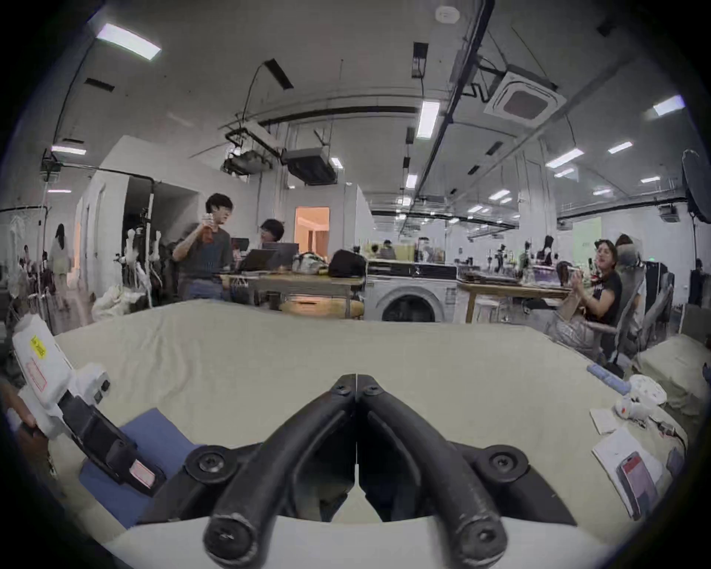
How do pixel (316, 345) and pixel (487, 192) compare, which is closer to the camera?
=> Pixel (316, 345) is closer.
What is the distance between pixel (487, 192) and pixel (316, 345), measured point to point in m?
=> Somewhere around 8.87 metres.
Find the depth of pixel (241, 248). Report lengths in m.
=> I'd say 4.82 metres.
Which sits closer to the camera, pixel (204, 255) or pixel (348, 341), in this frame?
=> It looks like pixel (348, 341) is nearer.
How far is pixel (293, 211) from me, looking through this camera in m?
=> Pixel (293, 211) sits about 6.17 metres away.
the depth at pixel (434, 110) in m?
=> It's 2.52 metres away.
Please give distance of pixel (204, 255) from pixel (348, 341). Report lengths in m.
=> approx 1.34 metres
